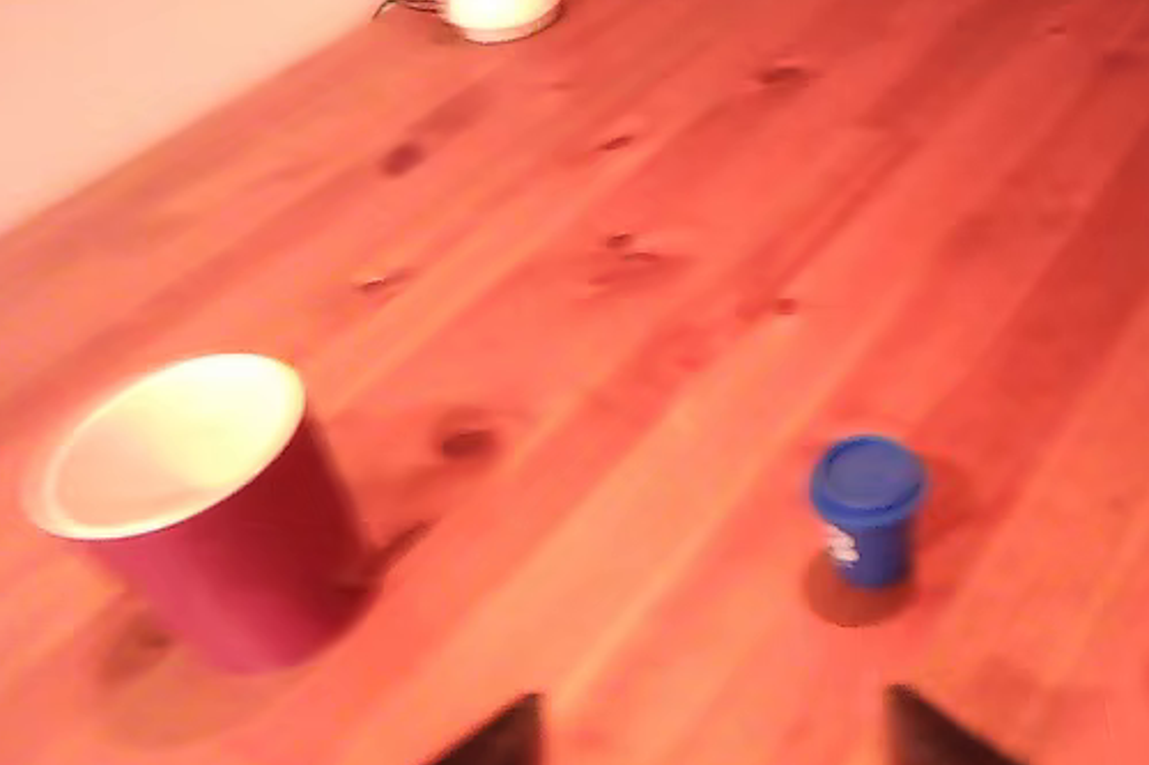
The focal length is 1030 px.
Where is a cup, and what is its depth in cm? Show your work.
Pixel: (260, 552)
Opposite edges: (147, 601), (305, 404)
Size in the image = sqrt((305 - 147)^2 + (601 - 404)^2) = 253 px
Real size ≈ 6.6 cm
Depth = focal length * real size / size in the image = 1030 * 6.6 / 253 = 26.9 cm
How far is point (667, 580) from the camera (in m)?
0.316
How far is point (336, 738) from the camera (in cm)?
29.3
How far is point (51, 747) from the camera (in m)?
0.302
